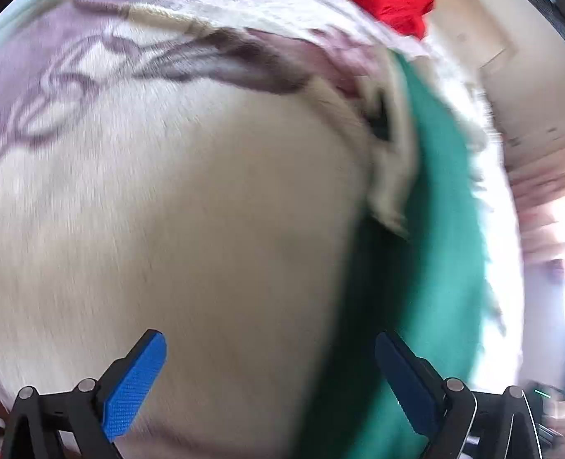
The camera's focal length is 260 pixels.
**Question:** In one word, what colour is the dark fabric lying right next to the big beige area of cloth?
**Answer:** Green

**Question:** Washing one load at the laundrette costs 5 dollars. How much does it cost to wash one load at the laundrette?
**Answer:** Washing one load costs 5 dollars.

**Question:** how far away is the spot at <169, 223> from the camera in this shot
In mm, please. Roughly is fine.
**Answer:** About 183 mm.

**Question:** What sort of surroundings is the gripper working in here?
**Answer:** Among rumpled fabrics

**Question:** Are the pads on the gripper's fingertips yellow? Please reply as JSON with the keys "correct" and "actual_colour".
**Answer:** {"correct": false, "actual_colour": "blue"}

